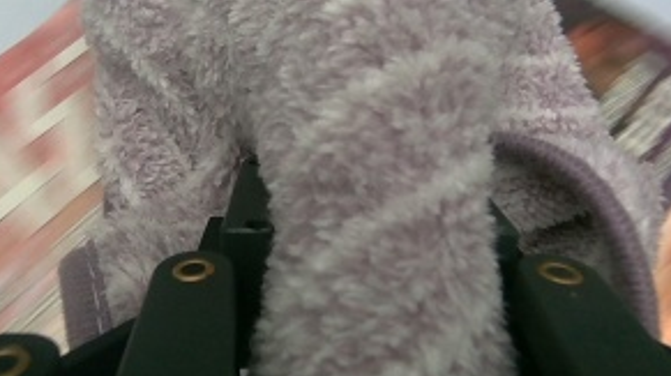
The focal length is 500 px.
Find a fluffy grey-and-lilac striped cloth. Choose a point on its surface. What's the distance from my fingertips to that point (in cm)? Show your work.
Where the fingertips would meet: at (340, 197), depth: about 11.4 cm
Fluffy grey-and-lilac striped cloth: at (323, 19), depth: about 7.7 cm
Ahead = object depth - fingertip depth = 7.7 - 11.4 = -3.7 cm
Right of the fingertips: about -0.6 cm
Down from the fingertips: about -3.0 cm
Total distance = sqrt(ahead^2 + right^2 + down^2) = sqrt((-3.7)^2 + (-0.6)^2 + (-3.0)^2) = 4.8 cm
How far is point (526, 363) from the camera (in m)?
0.064
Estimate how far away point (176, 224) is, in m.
0.098
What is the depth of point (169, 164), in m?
0.105
